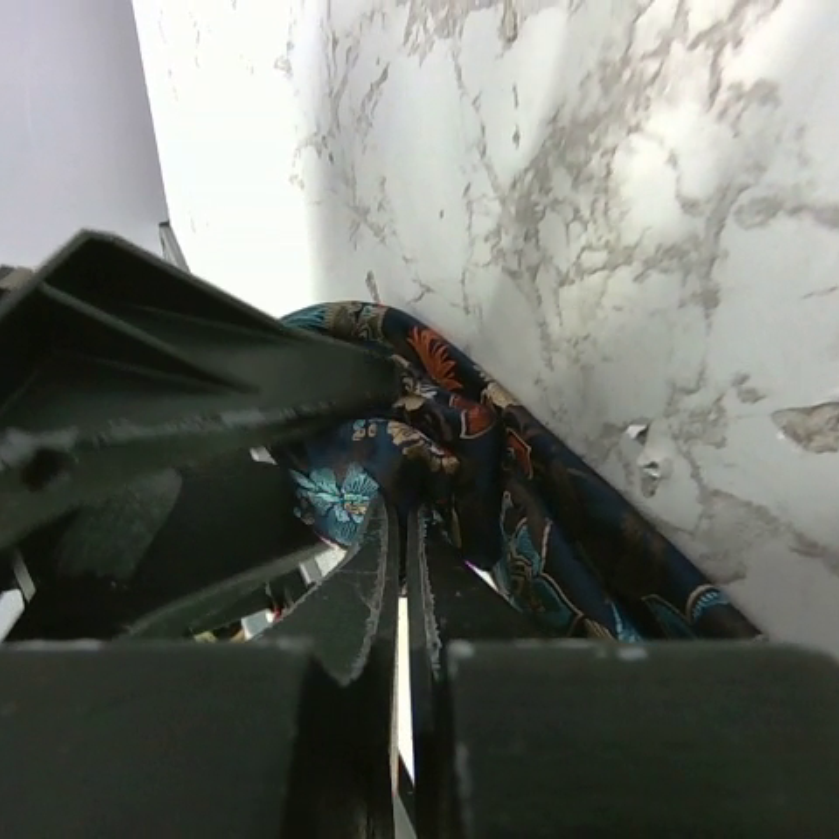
What lateral offset do the fingertips have to make up to be aligned with the fabric at 526,511?
Answer:
0.023 m right
What's the distance from my viewpoint to the fabric at 526,511?
Answer:
~0.128 m
